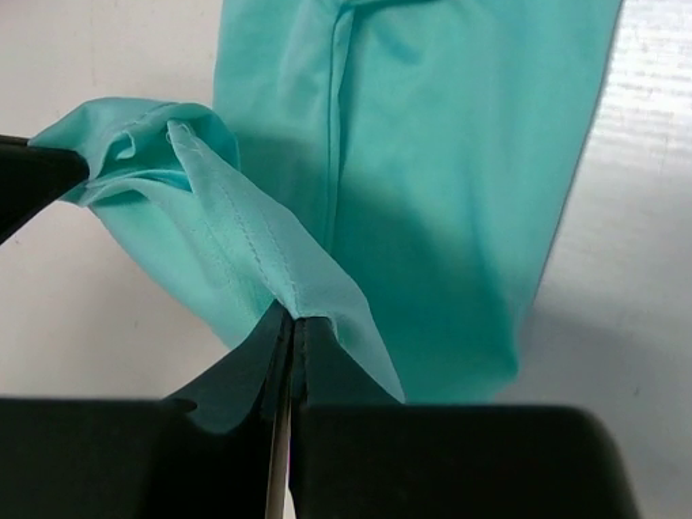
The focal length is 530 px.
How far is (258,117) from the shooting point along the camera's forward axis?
0.297 meters

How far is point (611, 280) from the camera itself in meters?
0.219

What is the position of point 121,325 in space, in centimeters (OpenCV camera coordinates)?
(-18.3, 5.4, 42.6)

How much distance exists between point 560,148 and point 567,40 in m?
0.043

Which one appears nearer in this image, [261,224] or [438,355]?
[261,224]

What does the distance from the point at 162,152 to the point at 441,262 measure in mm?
136

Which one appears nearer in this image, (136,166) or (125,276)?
(136,166)

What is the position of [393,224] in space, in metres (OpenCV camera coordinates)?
(0.024, -0.017, 0.270)

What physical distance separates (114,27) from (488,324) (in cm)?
33.2

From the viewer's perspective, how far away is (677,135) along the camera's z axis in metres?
0.199

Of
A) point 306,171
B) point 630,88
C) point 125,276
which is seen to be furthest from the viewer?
point 125,276

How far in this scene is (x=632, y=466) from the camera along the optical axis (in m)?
0.226

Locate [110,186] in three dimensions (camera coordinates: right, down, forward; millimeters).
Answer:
(-98, -30, 217)

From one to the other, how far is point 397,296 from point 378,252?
0.082 feet

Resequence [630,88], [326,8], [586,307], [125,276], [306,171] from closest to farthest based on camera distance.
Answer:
[630,88]
[586,307]
[326,8]
[306,171]
[125,276]

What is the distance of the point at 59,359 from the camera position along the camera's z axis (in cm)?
49.6

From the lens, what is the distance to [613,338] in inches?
8.74

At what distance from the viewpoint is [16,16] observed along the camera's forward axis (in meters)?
0.449

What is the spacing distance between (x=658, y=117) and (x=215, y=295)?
17.5 centimetres

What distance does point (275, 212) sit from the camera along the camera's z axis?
0.568ft

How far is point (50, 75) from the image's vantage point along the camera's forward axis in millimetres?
432

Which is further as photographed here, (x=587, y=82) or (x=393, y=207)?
(x=393, y=207)

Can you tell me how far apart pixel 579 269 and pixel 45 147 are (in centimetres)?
24.0
